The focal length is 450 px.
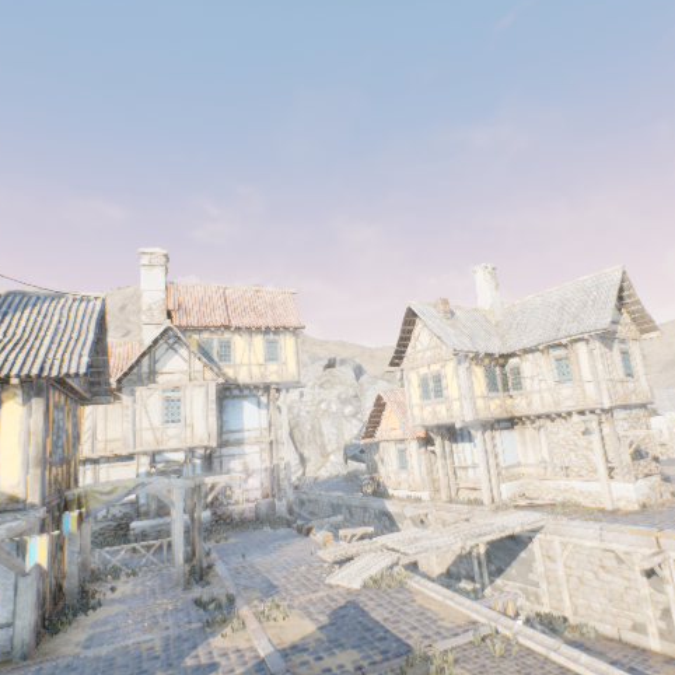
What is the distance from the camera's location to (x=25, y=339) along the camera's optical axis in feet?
38.0

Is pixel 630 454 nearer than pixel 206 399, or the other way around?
pixel 630 454

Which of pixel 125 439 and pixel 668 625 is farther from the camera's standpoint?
pixel 125 439

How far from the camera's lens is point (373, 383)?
199ft

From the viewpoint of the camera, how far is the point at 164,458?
2129cm

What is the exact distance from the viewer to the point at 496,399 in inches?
817

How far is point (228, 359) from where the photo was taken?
23.6 metres

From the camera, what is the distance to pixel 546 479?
2007cm

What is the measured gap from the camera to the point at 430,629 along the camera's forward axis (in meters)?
8.69

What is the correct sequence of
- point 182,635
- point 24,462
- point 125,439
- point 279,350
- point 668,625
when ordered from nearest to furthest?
point 182,635 → point 24,462 → point 668,625 → point 125,439 → point 279,350

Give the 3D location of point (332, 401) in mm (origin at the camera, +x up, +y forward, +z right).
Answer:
(-8741, 60576, -526)

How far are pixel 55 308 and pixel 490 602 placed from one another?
551 inches

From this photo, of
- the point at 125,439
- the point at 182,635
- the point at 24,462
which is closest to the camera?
the point at 182,635

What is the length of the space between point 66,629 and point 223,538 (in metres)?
9.15

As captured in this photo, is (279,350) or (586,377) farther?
(279,350)

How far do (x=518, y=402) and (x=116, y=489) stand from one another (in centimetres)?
1690

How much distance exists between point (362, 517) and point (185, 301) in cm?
1579

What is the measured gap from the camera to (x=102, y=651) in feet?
31.0

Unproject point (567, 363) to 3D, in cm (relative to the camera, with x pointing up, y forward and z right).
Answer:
(-116, 1891, 1001)

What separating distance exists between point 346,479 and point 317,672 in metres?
30.0

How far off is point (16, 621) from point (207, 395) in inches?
513

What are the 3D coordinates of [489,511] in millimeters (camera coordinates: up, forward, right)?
(-7418, 18572, 6464)

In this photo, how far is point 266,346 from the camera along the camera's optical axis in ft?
80.3
